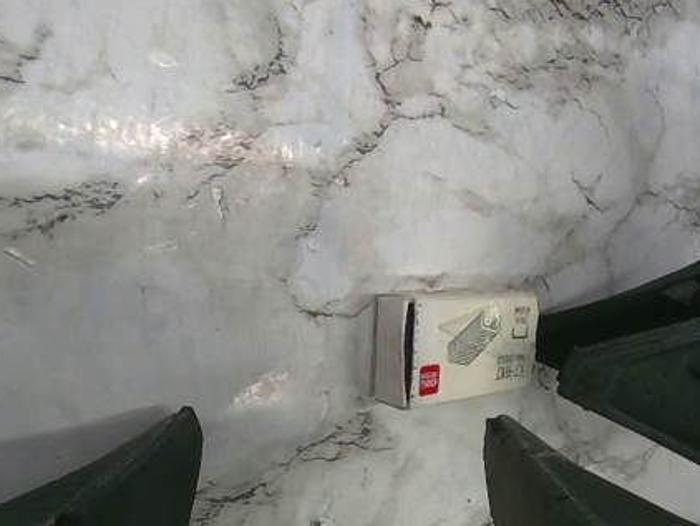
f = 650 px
[INFO] width (the small white box): 3.1 cm
[INFO] depth to the small white box: 18.2 cm
